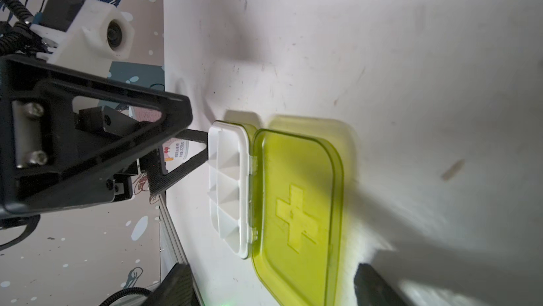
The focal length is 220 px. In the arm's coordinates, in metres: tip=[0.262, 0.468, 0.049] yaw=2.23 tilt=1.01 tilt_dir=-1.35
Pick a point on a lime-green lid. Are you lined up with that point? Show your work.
Lime-green lid: pixel (297, 220)
Where the gripper would land if lowered vertically: (326, 251)
Error right in the image ≈ -0.022 m
Error up in the image ≈ 0.008 m
Image right, in the arm's axes = (cos(yaw), sin(yaw)) = (cos(2.23), sin(2.23)) = (-0.612, 0.790)
Image up, in the arm's axes = (-sin(yaw), cos(yaw)) = (-0.790, -0.612)
Move = error right × image right + error up × image up = -0.022 × (-0.612, 0.790) + 0.008 × (-0.790, -0.612) = (0.007, -0.022) m
New position = tip + move = (0.262, 0.468) + (0.007, -0.022) = (0.269, 0.446) m
Distance to move = √(0.007² + (-0.022)²) = 0.023 m
Lined up (within 0.02 m)? 0.023 ≥ 0.02, so no
